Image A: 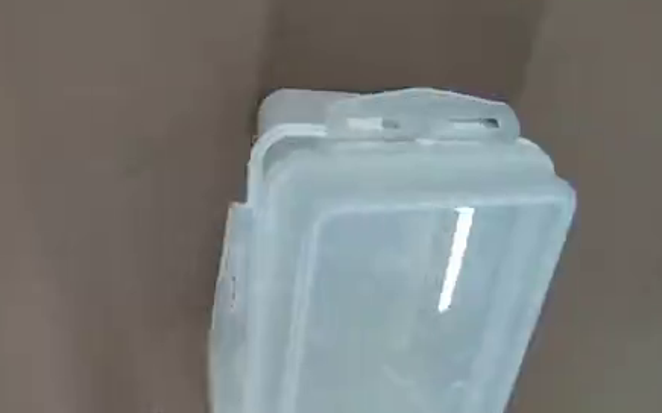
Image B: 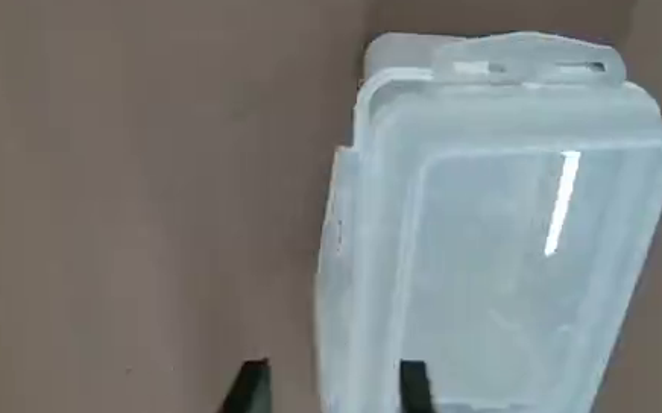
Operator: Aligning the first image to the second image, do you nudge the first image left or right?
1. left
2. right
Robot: 2
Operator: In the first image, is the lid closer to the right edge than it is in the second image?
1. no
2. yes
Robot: 1
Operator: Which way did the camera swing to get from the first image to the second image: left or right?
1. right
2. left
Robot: 2
